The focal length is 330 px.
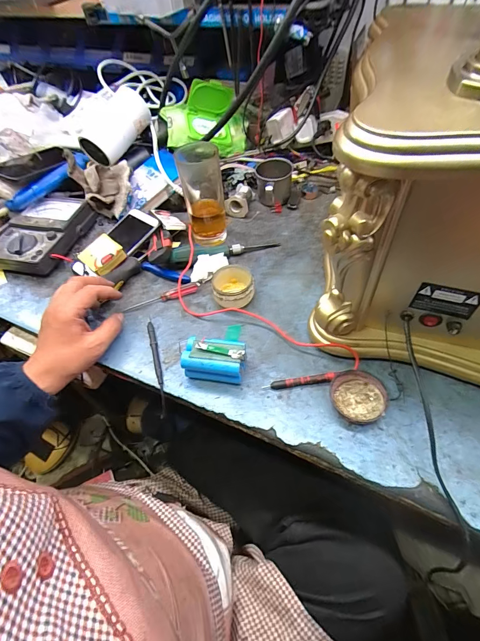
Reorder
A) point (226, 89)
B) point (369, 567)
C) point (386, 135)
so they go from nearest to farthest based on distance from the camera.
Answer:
point (386, 135)
point (369, 567)
point (226, 89)

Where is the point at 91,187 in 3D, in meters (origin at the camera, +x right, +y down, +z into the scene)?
(-0.276, -0.247, 0.622)

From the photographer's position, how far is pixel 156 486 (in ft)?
1.909

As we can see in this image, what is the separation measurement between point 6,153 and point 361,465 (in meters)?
0.780

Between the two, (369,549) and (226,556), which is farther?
(226,556)

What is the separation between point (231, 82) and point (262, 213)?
293mm

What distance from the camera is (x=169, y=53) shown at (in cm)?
66.0

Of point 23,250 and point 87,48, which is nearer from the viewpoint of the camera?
point 23,250

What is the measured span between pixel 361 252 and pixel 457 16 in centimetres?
22.8

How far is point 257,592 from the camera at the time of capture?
0.422 metres

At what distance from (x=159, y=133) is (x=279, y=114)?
9.83 inches

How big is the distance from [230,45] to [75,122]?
382 millimetres

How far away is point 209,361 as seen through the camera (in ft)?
1.293

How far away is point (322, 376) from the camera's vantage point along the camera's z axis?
40.8 cm

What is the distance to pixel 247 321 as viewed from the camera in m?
0.482

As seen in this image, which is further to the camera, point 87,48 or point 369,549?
point 87,48

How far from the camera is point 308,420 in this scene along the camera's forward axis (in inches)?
15.18

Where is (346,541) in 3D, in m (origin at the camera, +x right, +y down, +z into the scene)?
(0.129, 0.265, 0.403)

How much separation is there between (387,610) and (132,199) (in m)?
0.705

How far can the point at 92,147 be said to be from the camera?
23.88 inches

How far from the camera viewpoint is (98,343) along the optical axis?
0.428 m

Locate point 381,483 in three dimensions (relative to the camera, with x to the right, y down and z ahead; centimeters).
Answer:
(14.3, 16.4, 33.8)

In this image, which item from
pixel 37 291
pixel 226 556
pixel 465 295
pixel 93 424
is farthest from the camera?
pixel 93 424
